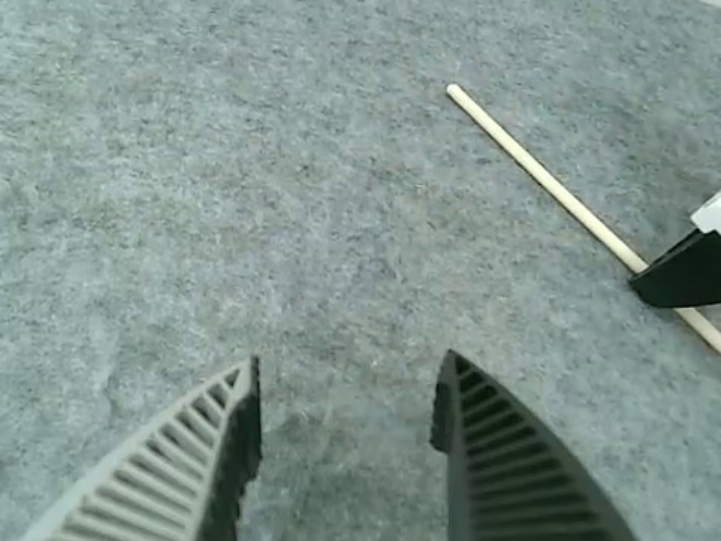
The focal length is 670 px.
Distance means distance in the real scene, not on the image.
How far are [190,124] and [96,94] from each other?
0.04 meters

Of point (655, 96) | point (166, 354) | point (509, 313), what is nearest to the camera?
point (166, 354)

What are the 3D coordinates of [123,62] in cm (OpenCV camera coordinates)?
(-9.5, -8.4, 26.6)

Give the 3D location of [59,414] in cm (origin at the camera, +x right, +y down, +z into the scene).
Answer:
(-8.3, 4.0, 18.2)

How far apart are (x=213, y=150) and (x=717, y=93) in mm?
288

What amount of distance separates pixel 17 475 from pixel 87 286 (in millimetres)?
59

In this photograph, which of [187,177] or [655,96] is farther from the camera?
[655,96]

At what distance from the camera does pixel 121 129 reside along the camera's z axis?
0.25m

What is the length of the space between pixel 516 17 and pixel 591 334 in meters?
0.20

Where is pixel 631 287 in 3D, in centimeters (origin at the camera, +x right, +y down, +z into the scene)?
(10.5, 0.7, 27.0)

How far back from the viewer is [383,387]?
21.6 centimetres

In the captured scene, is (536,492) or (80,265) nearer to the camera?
(536,492)

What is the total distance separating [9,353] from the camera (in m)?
0.19

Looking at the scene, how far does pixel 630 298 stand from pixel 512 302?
5.3 cm

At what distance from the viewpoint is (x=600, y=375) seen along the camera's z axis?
0.25m

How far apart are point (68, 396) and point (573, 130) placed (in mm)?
252

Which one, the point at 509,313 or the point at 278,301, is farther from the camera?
the point at 509,313

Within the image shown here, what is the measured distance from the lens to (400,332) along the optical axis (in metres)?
0.23

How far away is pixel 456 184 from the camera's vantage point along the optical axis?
28.2 centimetres

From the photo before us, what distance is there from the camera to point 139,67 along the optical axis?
26.7 centimetres

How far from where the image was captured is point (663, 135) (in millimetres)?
347

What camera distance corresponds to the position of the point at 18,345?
0.19 m

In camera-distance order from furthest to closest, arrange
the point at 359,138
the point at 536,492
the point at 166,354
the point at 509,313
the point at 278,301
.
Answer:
1. the point at 359,138
2. the point at 509,313
3. the point at 278,301
4. the point at 166,354
5. the point at 536,492
